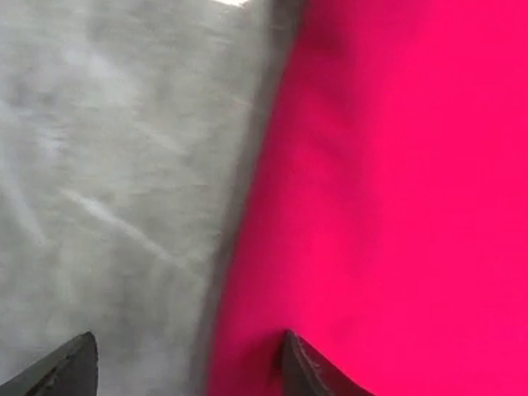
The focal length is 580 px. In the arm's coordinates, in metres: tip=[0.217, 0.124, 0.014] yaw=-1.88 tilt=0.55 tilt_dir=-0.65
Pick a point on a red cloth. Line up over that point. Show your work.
Red cloth: at (453, 223)
Going straight down, the gripper lands at: (182, 336)
Error right in the image ≈ 0.073 m
Error up in the image ≈ 0.028 m
Image right, in the arm's axes = (cos(yaw), sin(yaw)) = (cos(-1.88), sin(-1.88)) = (-0.304, -0.953)
Image up, in the arm's axes = (-sin(yaw), cos(yaw)) = (0.953, -0.304)
Move = error right × image right + error up × image up = 0.073 × (-0.304, -0.953) + 0.028 × (0.953, -0.304) = (0.004, -0.078) m
Goal = tip + move = (0.217, 0.124) + (0.004, -0.078) = (0.221, 0.046) m
Distance to move = √(0.004² + (-0.078)²) = 0.078 m
Lined up before the move (within 0.02 m)? 0.078 ≥ 0.02, so no
